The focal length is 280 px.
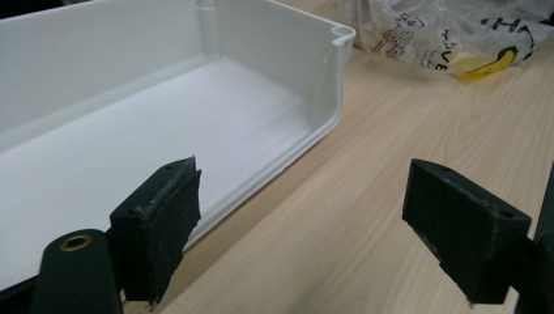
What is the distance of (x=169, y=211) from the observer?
74mm

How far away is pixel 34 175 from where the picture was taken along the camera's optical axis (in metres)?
0.21

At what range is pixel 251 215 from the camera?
0.19 metres

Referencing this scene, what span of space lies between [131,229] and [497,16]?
50.0 centimetres

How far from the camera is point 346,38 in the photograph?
8.20 inches

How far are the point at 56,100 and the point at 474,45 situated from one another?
1.423 feet

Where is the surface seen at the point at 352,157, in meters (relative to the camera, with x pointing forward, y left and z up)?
(0.238, -0.063, 0.000)

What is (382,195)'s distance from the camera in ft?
0.69

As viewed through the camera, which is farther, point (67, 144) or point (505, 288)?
point (67, 144)

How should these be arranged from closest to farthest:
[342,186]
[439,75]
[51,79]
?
[342,186] < [51,79] < [439,75]

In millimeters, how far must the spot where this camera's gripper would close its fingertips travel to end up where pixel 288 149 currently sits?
95

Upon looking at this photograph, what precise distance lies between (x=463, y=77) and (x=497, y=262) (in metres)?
0.34

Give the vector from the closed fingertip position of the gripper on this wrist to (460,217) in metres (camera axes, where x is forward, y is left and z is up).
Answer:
(-0.040, -0.039, -0.008)

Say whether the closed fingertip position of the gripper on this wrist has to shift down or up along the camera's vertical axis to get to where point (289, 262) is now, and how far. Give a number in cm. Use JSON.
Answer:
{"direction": "down", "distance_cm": 5.7}

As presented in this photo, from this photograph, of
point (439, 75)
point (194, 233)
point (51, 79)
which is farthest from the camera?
point (439, 75)

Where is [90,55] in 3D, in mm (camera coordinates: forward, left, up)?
(256, 169, 92)

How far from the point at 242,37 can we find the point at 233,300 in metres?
0.26

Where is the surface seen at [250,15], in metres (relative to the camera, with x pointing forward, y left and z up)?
(0.283, 0.027, 0.142)

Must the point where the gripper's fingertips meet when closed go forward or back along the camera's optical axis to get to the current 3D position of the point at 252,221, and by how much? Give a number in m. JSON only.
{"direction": "forward", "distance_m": 0.078}

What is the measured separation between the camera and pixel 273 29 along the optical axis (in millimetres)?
271

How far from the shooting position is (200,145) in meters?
0.24

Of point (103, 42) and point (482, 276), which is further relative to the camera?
point (103, 42)

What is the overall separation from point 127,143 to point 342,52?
0.19 metres

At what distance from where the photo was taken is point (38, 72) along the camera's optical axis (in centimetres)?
23.3

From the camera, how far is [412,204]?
3.63 inches

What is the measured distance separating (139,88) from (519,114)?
396 millimetres

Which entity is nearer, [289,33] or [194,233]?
[194,233]
